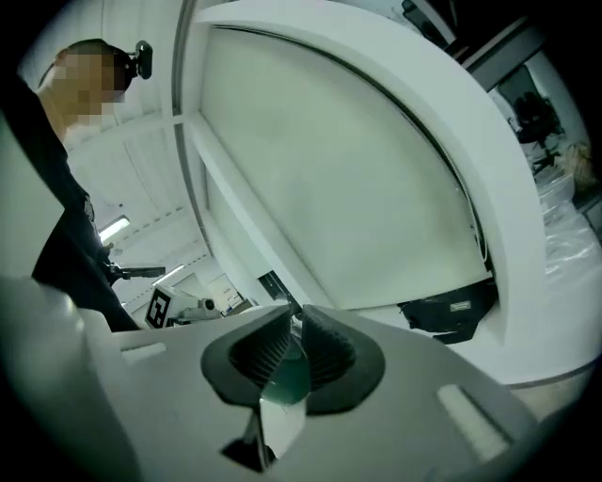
Along the viewing direction, how far away is the spot at pixel 378,217? No need to be exact. Spell it out.

forty-two centimetres

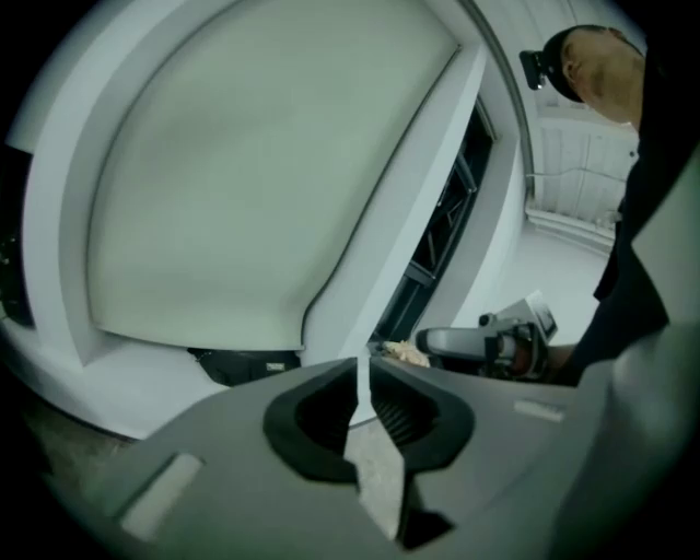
Along the viewing direction, how far away is the spot at pixel 441,249? No need to be exact. Spell it out.

one hundred thirteen centimetres

